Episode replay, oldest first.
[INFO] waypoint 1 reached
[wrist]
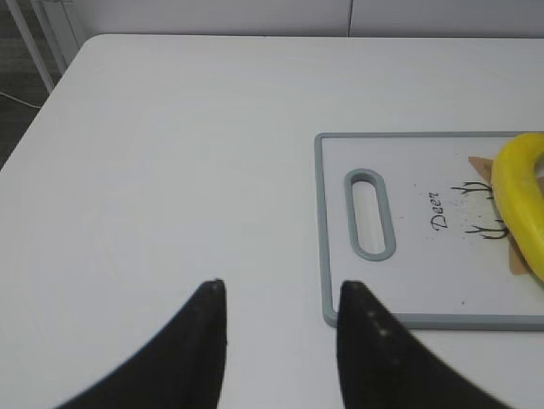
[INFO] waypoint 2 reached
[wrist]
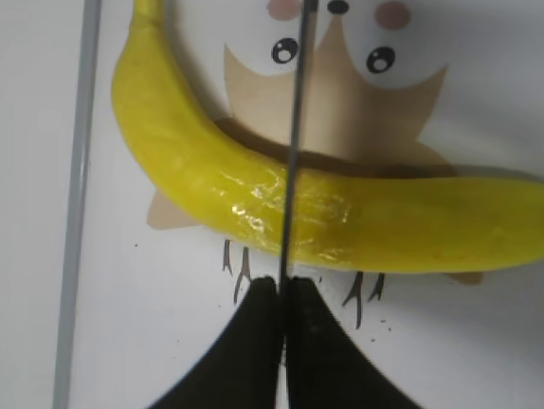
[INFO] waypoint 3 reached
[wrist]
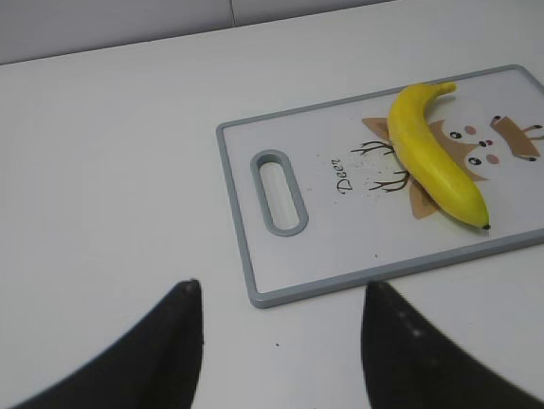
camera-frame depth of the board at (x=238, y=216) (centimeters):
42.9
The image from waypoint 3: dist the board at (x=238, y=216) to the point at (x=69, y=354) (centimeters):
17.4
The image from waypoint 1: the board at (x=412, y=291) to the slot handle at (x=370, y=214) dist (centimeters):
8.6
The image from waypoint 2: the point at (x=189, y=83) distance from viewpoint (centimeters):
19.0
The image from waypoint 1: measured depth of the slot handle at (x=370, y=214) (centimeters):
43.8
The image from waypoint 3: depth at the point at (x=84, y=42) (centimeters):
63.9
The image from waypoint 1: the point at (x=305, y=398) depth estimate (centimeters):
33.4
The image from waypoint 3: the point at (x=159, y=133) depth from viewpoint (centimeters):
51.8
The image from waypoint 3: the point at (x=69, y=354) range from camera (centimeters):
36.0
